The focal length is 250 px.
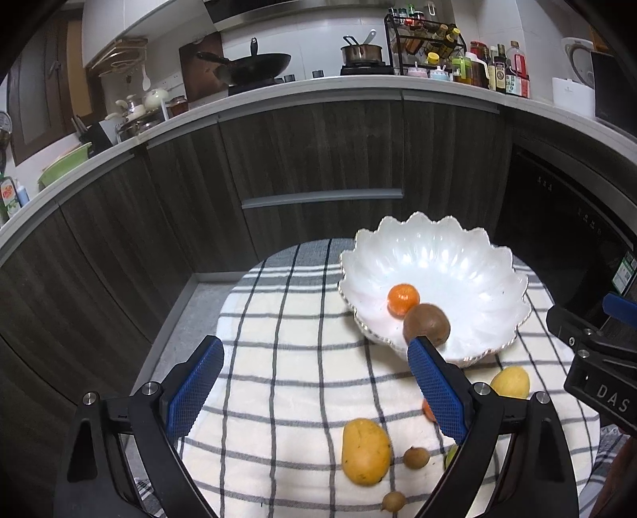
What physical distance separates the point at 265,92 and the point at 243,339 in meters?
0.677

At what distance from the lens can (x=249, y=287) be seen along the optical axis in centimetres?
42.4

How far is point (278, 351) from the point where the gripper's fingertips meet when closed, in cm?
20.9

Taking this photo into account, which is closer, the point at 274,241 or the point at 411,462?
the point at 411,462

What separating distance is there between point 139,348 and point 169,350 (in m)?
0.176

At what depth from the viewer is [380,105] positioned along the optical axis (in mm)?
595

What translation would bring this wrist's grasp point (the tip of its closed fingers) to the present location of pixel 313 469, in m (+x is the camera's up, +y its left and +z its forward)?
(-0.173, 0.002, 0.063)

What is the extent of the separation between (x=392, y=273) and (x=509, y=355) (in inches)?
9.24

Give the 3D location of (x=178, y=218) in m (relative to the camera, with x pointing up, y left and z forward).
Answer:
(0.226, 0.593, 0.925)

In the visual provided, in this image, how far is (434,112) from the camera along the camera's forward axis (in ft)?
1.893

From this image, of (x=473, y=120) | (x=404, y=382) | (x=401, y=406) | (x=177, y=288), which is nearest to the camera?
(x=401, y=406)

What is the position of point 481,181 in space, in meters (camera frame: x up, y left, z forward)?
(0.323, -0.603, 0.696)

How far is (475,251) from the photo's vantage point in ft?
1.159

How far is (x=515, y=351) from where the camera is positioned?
0.814 ft

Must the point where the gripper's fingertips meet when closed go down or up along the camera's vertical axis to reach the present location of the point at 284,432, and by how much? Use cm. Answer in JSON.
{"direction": "down", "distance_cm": 14.7}

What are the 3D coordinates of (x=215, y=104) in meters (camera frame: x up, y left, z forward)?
(0.531, 0.317, 0.600)

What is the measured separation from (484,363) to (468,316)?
7.8cm

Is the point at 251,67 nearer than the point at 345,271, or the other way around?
the point at 345,271

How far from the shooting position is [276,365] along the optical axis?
30.1 cm

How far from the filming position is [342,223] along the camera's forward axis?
886 mm

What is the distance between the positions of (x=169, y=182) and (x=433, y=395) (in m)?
1.046

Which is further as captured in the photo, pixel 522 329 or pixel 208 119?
pixel 208 119

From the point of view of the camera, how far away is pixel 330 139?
0.690m

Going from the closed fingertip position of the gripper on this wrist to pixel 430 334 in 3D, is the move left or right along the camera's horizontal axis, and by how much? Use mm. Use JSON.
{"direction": "right", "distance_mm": 133}

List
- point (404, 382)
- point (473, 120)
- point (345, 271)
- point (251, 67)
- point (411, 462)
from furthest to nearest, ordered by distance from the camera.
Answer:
point (251, 67) > point (473, 120) > point (345, 271) > point (404, 382) > point (411, 462)

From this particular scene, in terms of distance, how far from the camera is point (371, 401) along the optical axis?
9.85 inches

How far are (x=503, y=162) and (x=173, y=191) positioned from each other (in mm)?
1269
